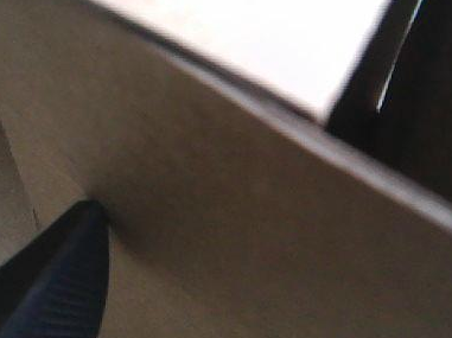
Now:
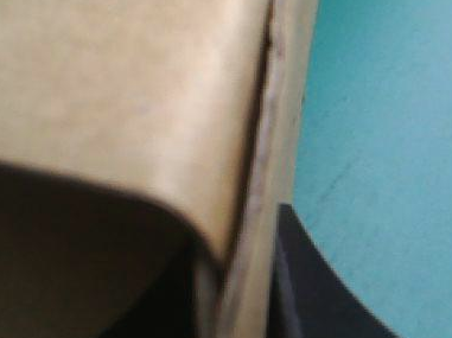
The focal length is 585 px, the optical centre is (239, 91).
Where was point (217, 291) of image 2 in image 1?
on the gripper
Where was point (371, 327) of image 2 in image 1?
on the gripper
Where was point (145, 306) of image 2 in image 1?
on the gripper
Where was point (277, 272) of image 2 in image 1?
on the gripper
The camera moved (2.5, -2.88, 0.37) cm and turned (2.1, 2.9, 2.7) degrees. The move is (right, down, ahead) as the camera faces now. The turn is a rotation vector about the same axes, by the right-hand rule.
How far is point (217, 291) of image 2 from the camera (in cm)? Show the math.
Same point in image 1: it moves with the camera, so can't triangulate
Depth ≈ 8.6 cm
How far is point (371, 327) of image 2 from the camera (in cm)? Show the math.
Same point in image 1: it moves with the camera, so can't triangulate
Depth ≈ 7.7 cm
